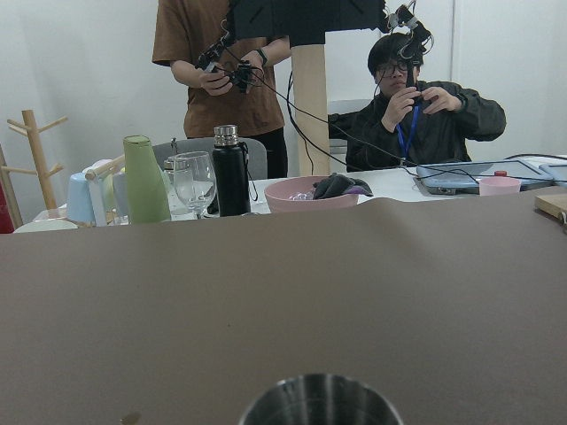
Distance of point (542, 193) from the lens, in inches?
The z-distance from the camera to point (542, 193) is 25.9 inches.
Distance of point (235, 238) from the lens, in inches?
The z-distance from the camera to point (235, 238) is 23.0 inches.
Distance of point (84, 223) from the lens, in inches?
The z-distance from the camera to point (84, 223) is 32.4 inches.
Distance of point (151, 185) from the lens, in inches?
The z-distance from the camera to point (151, 185) is 28.4 inches.
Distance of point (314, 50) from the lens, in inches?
The z-distance from the camera to point (314, 50) is 46.4 inches.
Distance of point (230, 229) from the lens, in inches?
The z-distance from the camera to point (230, 229) is 24.5 inches.
